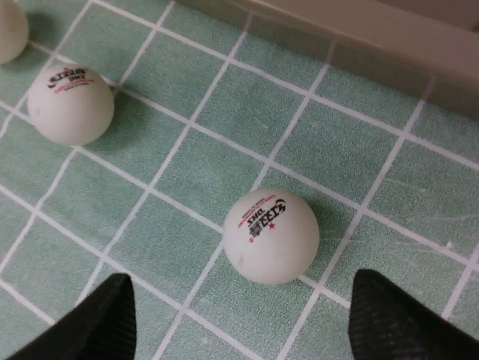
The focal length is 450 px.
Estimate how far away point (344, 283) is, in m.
0.196
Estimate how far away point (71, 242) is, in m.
0.228
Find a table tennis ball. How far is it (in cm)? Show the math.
Pixel: (270, 228)
Edges: (222, 236), (319, 236)
Size in pixels = 319 - 222 = 97 px
Physical size ≈ 3.8 cm
Depth = focal length * physical size / size in pixels = 450 * 3.8 / 97 = 17.6 cm
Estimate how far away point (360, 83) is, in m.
0.218
